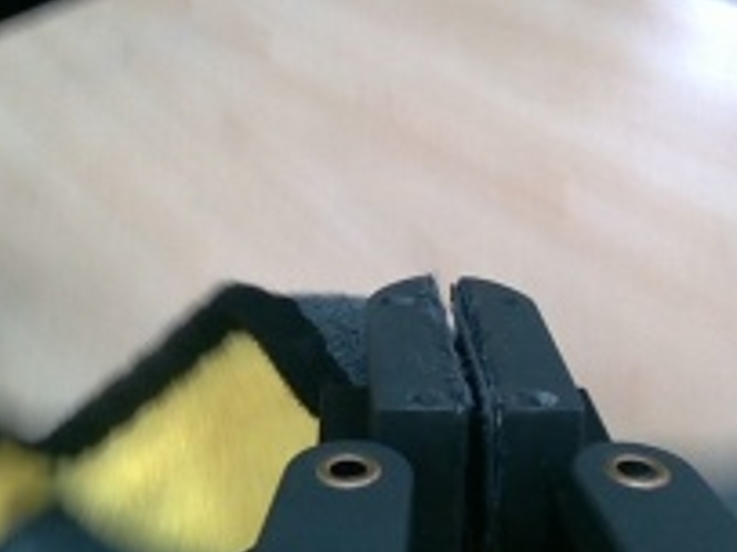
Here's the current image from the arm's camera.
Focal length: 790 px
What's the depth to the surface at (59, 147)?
34.8 cm
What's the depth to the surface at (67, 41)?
41.6 cm
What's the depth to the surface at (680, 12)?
38.8 cm
